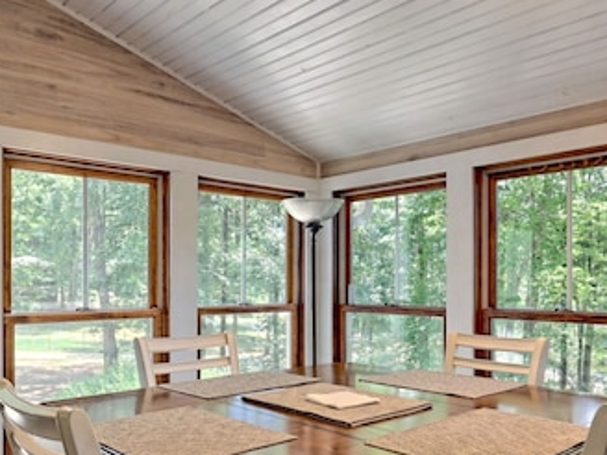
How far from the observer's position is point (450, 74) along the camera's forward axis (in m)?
2.70

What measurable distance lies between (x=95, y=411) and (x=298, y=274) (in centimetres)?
224

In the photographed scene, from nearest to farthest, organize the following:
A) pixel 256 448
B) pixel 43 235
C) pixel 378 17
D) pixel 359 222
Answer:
pixel 256 448
pixel 378 17
pixel 43 235
pixel 359 222

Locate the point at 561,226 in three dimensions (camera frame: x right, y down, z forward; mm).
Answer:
(1247, -2, 2757)

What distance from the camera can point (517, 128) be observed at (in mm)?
2873

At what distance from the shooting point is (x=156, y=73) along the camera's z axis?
3.25 meters

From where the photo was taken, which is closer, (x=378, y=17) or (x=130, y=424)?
(x=130, y=424)

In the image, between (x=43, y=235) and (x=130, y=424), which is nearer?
(x=130, y=424)

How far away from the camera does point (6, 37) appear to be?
9.10 feet

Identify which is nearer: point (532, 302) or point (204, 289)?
point (532, 302)

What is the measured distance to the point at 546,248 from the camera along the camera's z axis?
2801 mm

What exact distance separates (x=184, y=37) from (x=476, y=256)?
182 cm

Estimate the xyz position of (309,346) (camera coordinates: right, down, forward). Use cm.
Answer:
(5, 79, 382)

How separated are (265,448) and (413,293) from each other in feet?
7.29

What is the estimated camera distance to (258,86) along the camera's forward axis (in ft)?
10.6

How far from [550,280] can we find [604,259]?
10.7 inches

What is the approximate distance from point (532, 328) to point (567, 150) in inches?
34.3

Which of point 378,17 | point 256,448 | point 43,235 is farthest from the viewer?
point 43,235

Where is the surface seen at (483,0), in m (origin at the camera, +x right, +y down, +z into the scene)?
(0.68, -0.83, 2.22)

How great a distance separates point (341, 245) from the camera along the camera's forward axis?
389 cm

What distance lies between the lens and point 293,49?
2.82 meters

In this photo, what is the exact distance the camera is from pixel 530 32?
2313 millimetres

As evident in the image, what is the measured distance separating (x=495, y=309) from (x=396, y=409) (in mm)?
1484
